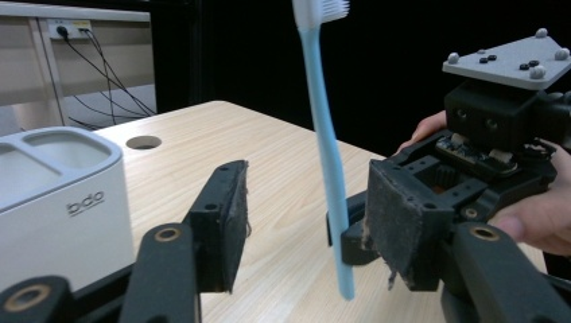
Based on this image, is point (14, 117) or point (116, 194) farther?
point (14, 117)

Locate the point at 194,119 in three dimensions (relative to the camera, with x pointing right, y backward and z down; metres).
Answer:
(-0.164, -0.535, -0.077)

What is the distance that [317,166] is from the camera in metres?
0.436

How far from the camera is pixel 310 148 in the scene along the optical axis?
483 millimetres

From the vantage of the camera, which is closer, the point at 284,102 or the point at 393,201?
the point at 393,201

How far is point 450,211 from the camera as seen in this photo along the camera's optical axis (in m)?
0.068

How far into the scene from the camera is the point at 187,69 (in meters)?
1.368

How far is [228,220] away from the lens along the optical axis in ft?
0.254

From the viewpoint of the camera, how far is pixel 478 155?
177mm

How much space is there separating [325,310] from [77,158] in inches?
8.75

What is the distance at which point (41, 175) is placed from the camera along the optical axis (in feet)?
0.633

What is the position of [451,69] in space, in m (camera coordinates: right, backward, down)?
(0.100, -0.172, -0.055)

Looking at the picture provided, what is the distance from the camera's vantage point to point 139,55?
1537mm

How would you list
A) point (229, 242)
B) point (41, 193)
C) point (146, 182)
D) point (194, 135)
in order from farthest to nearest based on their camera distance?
1. point (194, 135)
2. point (146, 182)
3. point (41, 193)
4. point (229, 242)

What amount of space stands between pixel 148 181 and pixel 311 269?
22.5 cm

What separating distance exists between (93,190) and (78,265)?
0.171 ft

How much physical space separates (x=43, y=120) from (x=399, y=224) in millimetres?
1830

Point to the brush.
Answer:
(326,154)
